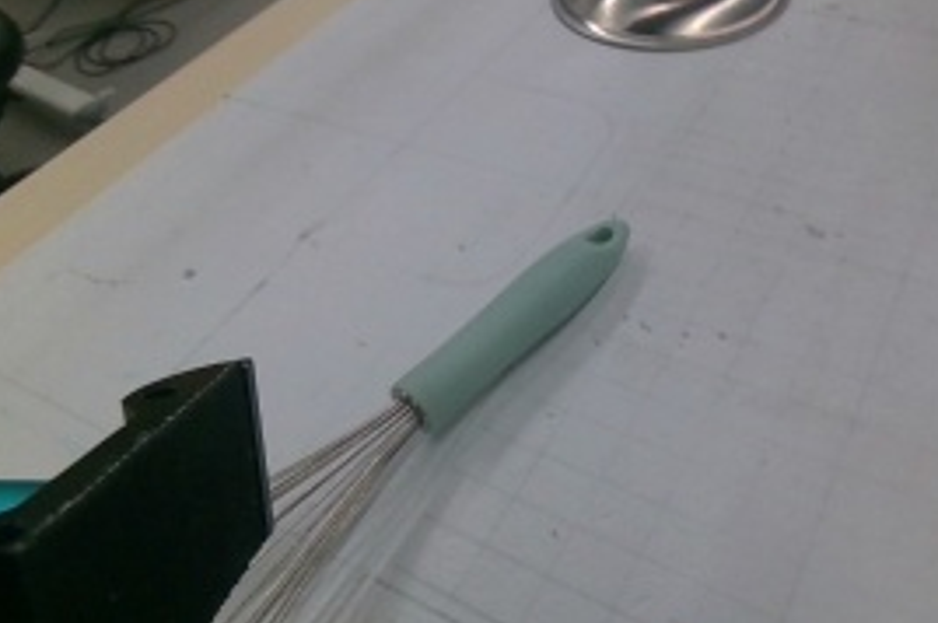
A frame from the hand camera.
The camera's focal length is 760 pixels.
**Cropping away the half of the image with the whisk, which half would be kept, left or right?
(A) left
(B) right**
B

**If the box drawn around the pale green handle is expanded until it covers the whisk too, which vertical edge of the box stays where it was, the left or right one?
(A) right
(B) left**
A

**If a loop walks image rows from top to bottom, which of the whisk or the pale green handle does it hit first?
(A) the whisk
(B) the pale green handle**
B

**If this photo were flipped upside down, would the pale green handle appear above the whisk?
(A) yes
(B) no**
B

